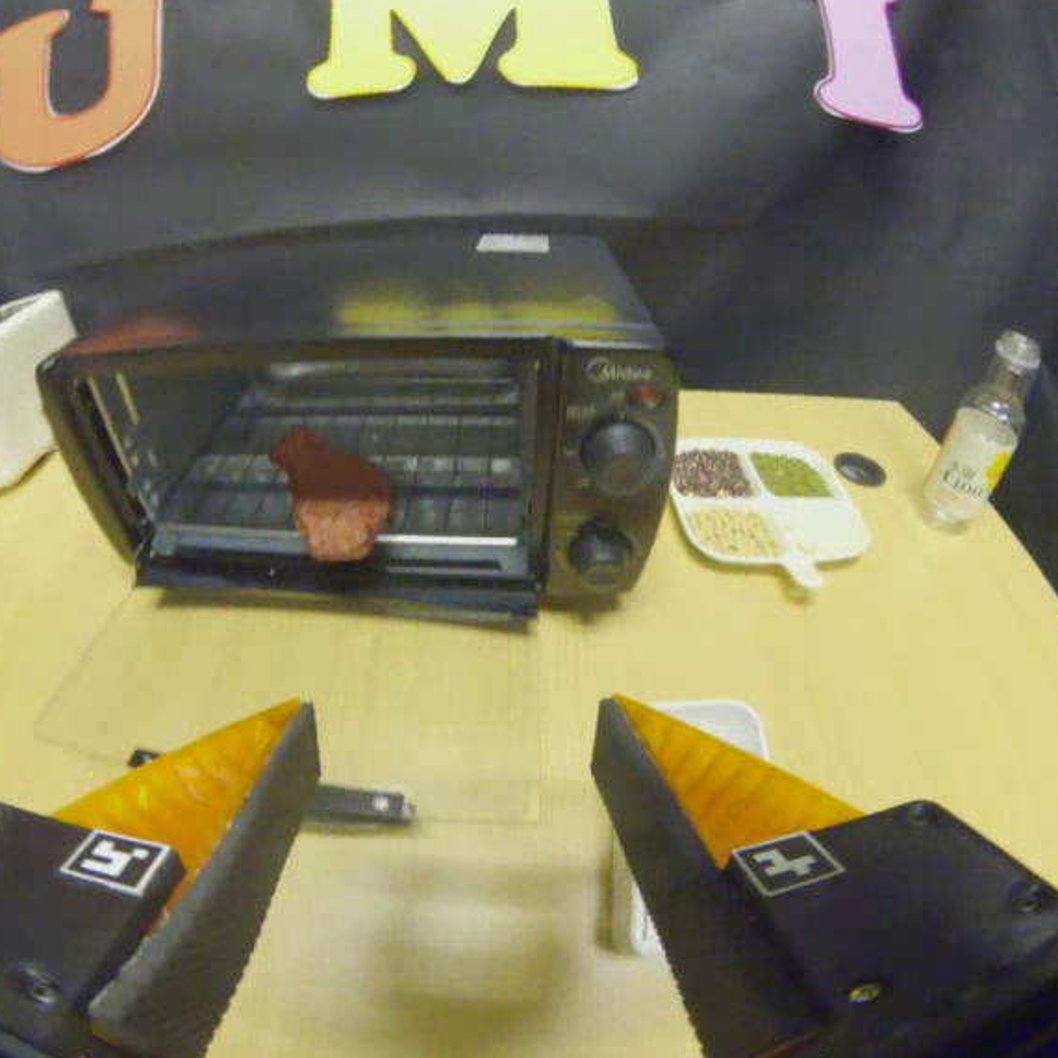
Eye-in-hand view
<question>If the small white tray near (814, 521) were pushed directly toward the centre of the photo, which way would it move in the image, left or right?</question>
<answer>left</answer>
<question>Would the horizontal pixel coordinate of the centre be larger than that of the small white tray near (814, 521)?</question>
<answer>no</answer>
